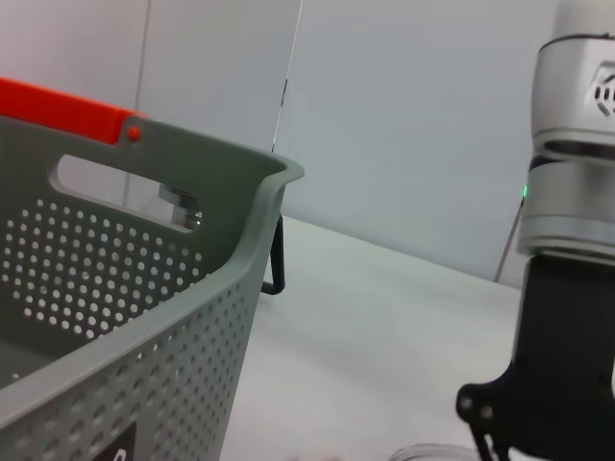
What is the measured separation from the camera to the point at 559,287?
0.938ft

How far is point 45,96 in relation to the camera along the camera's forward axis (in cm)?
37.7

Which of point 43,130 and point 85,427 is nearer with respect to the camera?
point 85,427

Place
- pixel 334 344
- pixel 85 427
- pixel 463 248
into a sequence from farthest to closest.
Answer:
pixel 463 248 → pixel 334 344 → pixel 85 427

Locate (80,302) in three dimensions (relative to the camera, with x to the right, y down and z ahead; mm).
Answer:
(-150, 46, 401)

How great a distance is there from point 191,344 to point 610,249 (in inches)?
7.82

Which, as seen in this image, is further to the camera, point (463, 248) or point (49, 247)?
point (463, 248)

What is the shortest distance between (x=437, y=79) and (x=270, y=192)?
25.12 inches

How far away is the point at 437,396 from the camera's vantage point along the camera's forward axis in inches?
19.84

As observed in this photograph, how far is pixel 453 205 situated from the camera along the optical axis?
86.0cm

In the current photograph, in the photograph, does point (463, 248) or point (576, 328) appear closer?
point (576, 328)

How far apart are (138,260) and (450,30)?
60.9 centimetres

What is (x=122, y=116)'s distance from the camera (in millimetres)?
369

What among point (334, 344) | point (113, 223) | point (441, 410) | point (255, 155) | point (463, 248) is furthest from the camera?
point (463, 248)

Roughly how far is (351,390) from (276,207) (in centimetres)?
24.8

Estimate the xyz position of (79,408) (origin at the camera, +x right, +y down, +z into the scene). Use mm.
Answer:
(-65, 51, 174)

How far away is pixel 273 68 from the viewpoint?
2.811 ft

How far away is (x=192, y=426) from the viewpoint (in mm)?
271

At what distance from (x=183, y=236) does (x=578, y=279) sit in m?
0.223

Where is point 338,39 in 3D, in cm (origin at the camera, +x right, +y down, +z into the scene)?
(5.5, -28.8, 86.7)

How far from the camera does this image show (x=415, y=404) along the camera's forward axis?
48.4cm

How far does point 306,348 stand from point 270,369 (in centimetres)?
5.7

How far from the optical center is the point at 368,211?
90.7 cm
